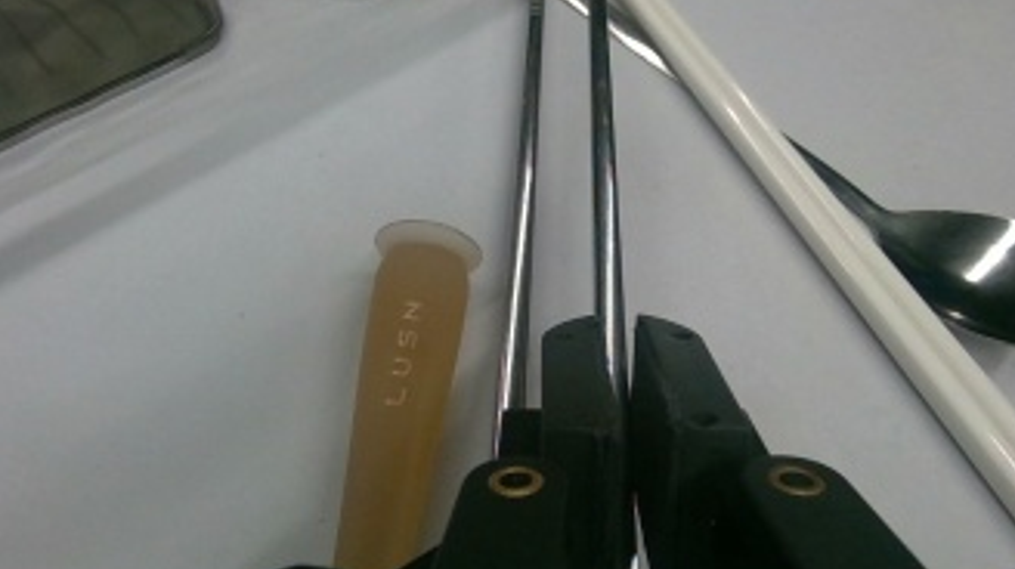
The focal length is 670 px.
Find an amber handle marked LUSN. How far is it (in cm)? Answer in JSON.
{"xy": [403, 409], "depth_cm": 11.7}
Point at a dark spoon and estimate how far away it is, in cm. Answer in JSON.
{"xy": [1007, 270], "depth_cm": 15.0}
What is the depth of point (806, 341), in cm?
15.1
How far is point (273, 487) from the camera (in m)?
0.123
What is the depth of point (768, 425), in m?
0.141
